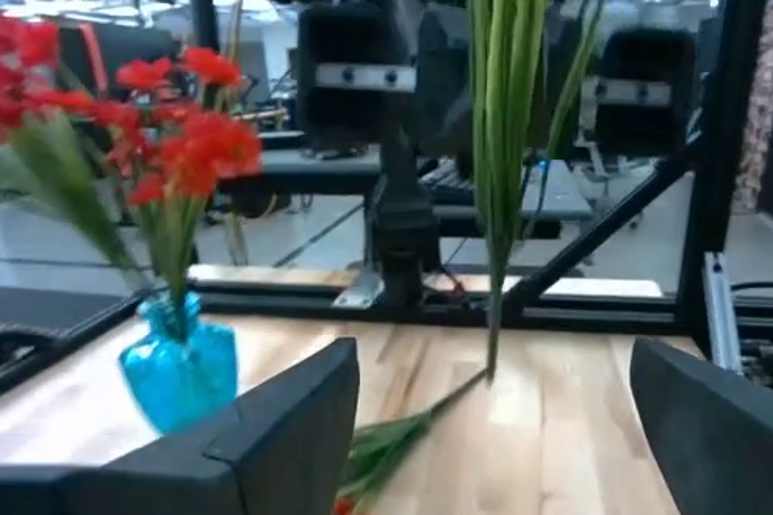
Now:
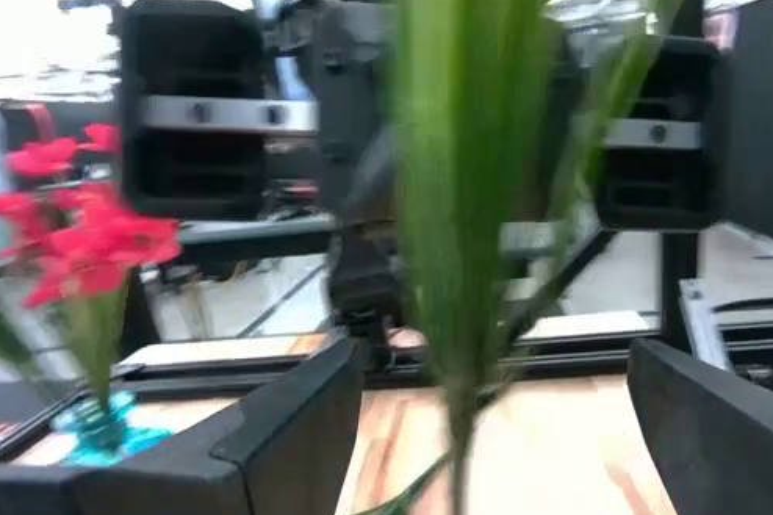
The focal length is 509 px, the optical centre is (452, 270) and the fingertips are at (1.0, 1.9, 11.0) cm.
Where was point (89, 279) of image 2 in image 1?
[185, 184]
